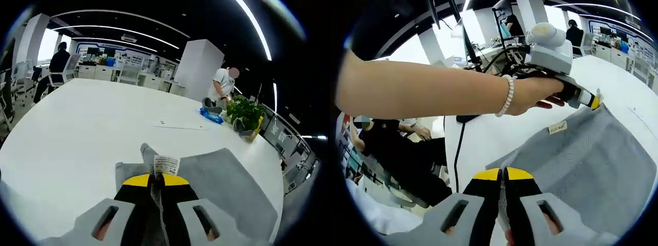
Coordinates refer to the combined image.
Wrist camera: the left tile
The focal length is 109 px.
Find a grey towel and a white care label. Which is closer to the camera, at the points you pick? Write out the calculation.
Grey towel: pixel (226, 179), depth: about 20.9 cm
White care label: pixel (166, 165), depth: about 12.1 cm
Compare the depths: 12.1 < 20.9
Closer: white care label
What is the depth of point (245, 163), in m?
0.305
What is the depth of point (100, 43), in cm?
413.1
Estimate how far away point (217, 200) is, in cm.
15.1
